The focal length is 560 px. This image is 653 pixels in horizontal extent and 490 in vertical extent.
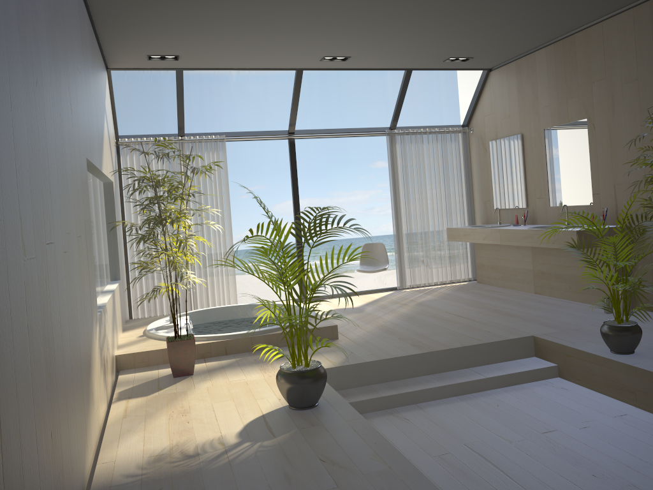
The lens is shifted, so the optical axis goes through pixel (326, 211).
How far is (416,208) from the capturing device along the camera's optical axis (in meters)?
7.39

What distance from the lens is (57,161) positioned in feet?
7.80

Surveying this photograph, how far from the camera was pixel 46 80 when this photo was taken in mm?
2278

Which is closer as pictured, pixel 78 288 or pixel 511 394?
pixel 78 288

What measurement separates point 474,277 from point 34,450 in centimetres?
669

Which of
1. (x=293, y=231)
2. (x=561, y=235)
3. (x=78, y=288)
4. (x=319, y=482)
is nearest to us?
(x=319, y=482)

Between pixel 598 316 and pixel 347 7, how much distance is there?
3467 millimetres

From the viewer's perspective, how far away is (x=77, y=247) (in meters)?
2.78

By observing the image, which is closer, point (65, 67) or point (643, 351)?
point (65, 67)

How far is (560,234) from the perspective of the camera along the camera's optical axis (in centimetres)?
535

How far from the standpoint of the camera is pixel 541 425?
3408 millimetres

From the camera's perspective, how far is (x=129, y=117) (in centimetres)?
1596

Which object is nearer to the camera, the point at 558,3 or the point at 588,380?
the point at 588,380

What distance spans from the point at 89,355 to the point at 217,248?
12.4 feet

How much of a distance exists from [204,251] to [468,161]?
369 centimetres

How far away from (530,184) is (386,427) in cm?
397

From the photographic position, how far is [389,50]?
19.6ft

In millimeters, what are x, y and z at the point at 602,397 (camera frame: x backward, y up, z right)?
(-3803, -1253, 1858)

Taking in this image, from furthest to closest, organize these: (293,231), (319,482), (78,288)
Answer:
(293,231) > (78,288) > (319,482)

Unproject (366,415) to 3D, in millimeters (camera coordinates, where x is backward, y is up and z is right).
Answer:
(-3785, -1371, 272)

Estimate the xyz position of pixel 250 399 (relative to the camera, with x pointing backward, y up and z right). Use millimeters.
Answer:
(-3489, -1161, -467)

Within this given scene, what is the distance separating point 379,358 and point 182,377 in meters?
1.44

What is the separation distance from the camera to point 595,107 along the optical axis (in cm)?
553
